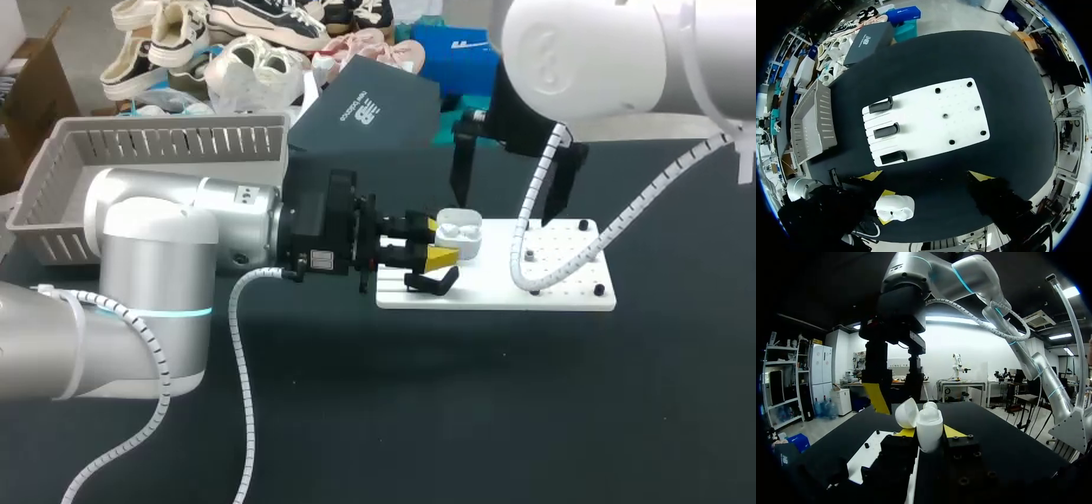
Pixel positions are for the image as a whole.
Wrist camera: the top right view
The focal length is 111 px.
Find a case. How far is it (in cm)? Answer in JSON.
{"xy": [896, 207], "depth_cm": 10.1}
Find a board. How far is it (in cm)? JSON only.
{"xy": [929, 118], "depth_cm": 24.8}
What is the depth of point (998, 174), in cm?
25.2
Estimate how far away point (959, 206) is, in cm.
26.2
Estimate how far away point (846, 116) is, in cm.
27.0
